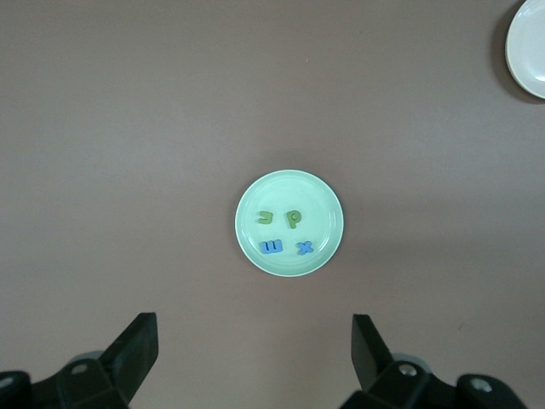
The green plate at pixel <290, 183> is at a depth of 624 mm.
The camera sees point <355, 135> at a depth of 621 mm.
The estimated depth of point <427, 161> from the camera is 626 mm.
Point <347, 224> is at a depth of 637 mm.
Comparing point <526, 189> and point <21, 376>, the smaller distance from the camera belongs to point <21, 376>.
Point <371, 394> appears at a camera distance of 87 mm.
